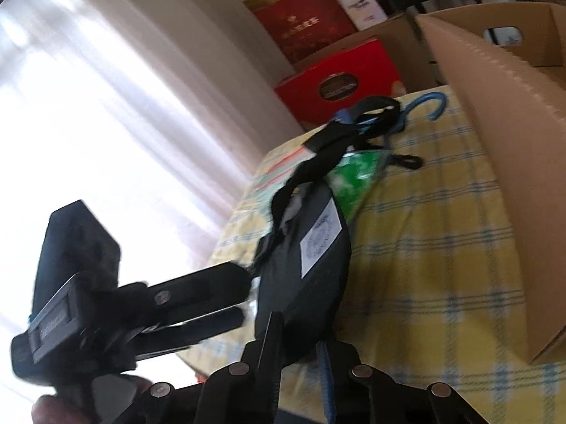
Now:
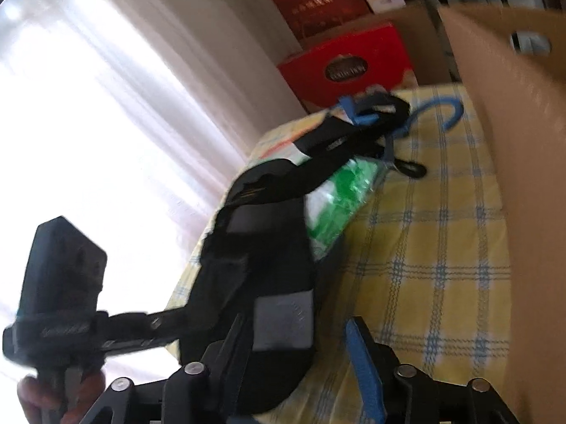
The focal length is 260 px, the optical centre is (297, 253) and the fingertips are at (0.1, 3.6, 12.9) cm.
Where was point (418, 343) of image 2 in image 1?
[438, 305]
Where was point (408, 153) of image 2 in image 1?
[405, 149]
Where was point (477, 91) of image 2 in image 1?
[460, 86]
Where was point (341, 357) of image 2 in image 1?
[365, 331]
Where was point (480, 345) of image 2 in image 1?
[496, 297]
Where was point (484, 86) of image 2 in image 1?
[463, 79]
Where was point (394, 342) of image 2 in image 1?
[415, 308]
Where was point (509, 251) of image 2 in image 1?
[508, 213]
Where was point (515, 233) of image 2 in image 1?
[511, 198]
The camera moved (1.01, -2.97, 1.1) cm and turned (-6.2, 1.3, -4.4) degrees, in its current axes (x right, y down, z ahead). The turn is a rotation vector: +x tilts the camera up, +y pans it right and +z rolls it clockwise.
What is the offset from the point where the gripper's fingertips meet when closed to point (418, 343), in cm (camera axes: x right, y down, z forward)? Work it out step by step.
Same point in image 1: (438, 305)
Lens distortion: noticeable, but triangulation still works here
Corrected for the turn = (438, 305) rotated by (6.2, -1.3, 4.4) degrees = (425, 286)
Parallax in y = 286 − 343 = -57 px
Pixels from centre = 286 − 253 = 33 px
Depth = (focal length × move down − pixels from centre × move ahead) ÷ parallax = (260 × (-2.97) − 33 × 1.1) ÷ (-57) = (-772.2 − 36.3) ÷ (-57) = -808.5 ÷ (-57) = 14.2 cm
Right of the camera ≈ 7.6 cm
Down from the camera ≈ 5.6 cm
Offset = (right, down, depth) − fingertips = (7.6, 5.6, 14.2) − (0.1, 3.6, 12.9) = (7.5, 2.0, 1.3) cm
Between the fingers? no
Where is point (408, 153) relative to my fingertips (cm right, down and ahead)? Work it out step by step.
Same point in image 1: (405, 149)
Lens distortion: noticeable, but triangulation still works here
Corrected for the turn = (405, 149) rotated by (6.2, -1.3, 4.4) degrees = (412, 125)
Parallax in y = 125 − 153 = -28 px
Pixels from centre = 125 − 253 = -128 px
Depth = (focal length × move down − pixels from centre × move ahead) ÷ parallax = (260 × (-2.97) − (-128) × 1.1) ÷ (-28) = (-772.2 − (-140.8)) ÷ (-28) = -631.4 ÷ (-28) = 22.6 cm
Right of the camera ≈ 11.0 cm
Down from the camera ≈ -9.9 cm
Offset = (right, down, depth) − fingertips = (11.0, -9.9, 22.6) − (0.1, 3.6, 12.9) = (10.9, -13.5, 9.7) cm
Between the fingers? no
